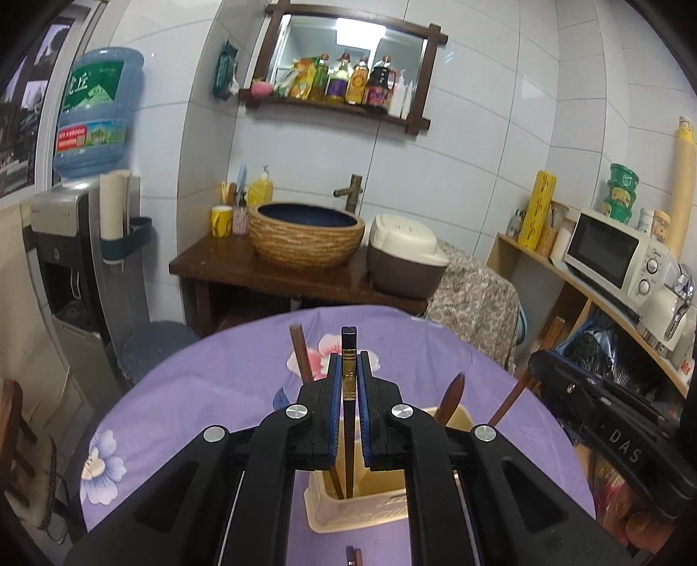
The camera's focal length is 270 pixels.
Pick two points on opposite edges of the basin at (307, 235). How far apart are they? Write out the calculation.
Physical size ≈ 34.7 cm
Edges: (247, 229), (359, 245)
Apparent size = √((359 - 247)² + (245 - 229)²) = 113 px
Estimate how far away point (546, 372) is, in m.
0.126
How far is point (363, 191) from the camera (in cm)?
105.9
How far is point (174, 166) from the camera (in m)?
0.595
